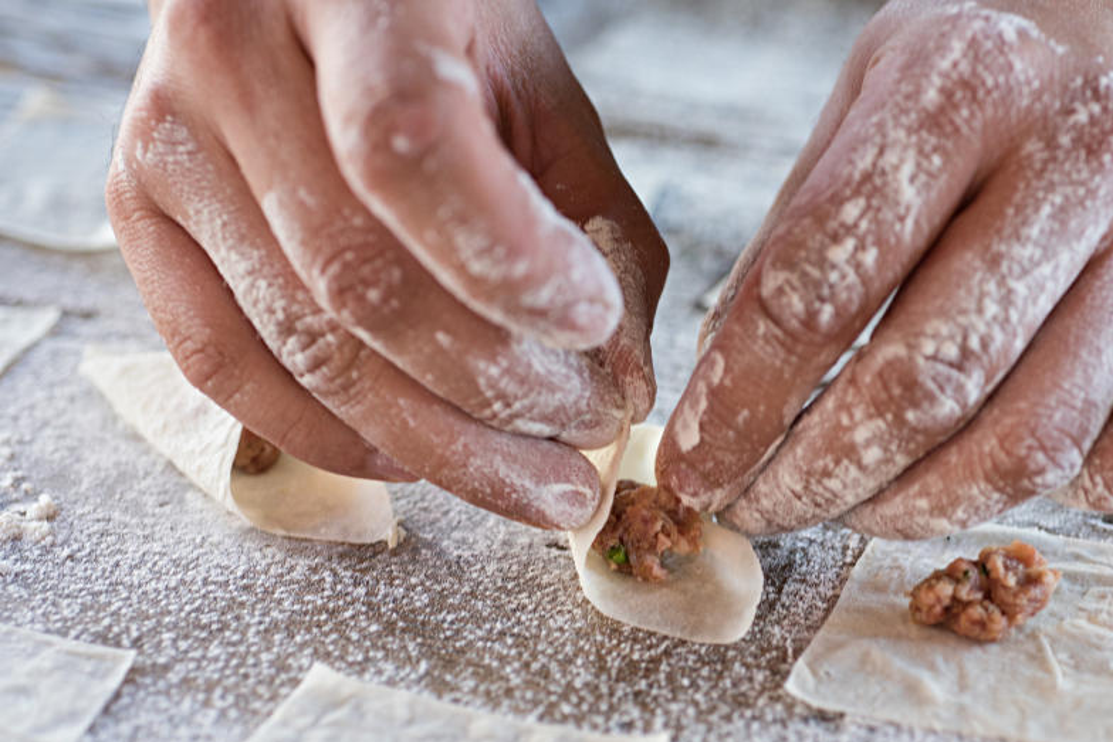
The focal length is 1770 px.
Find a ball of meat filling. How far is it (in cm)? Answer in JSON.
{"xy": [985, 592], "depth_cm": 29.2}
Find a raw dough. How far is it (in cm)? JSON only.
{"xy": [1037, 666], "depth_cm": 28.6}
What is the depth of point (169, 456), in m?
0.337
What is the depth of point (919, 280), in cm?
27.0
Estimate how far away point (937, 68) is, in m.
0.268
